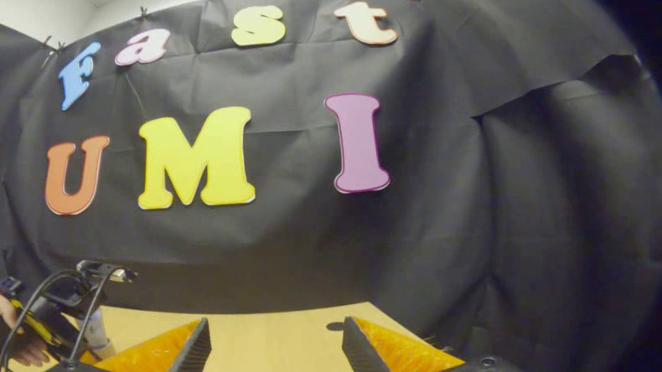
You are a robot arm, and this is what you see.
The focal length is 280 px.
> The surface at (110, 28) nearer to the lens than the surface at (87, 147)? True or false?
false
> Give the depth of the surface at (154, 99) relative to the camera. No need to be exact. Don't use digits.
seventy-two centimetres
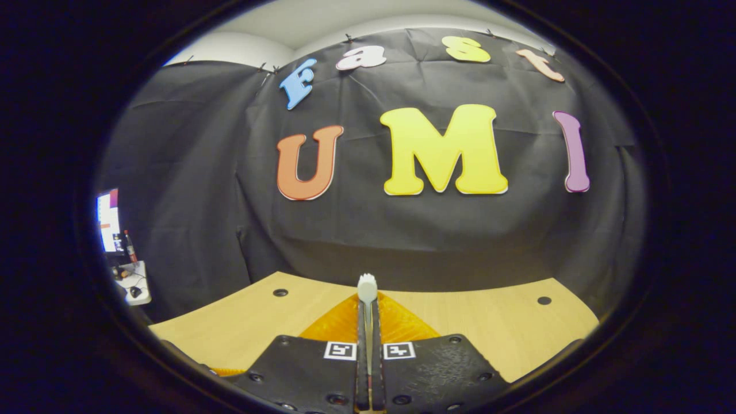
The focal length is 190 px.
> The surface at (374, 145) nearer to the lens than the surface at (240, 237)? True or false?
true
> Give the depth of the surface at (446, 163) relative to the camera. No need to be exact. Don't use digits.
forty-eight centimetres
